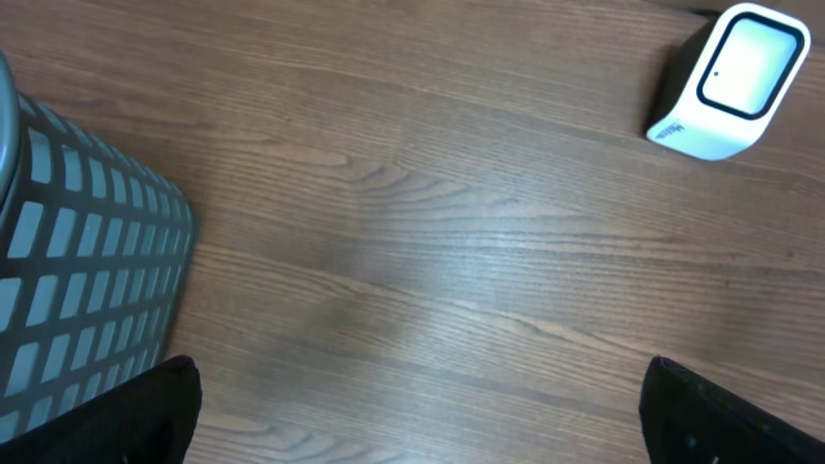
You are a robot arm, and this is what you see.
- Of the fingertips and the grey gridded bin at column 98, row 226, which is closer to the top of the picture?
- the grey gridded bin at column 98, row 226
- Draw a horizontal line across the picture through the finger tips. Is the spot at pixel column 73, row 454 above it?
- no
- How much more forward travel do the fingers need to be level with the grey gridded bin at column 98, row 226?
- 15.1 cm
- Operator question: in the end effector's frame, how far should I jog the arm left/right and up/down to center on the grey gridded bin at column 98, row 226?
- 18.7 cm to the left and 3.2 cm down
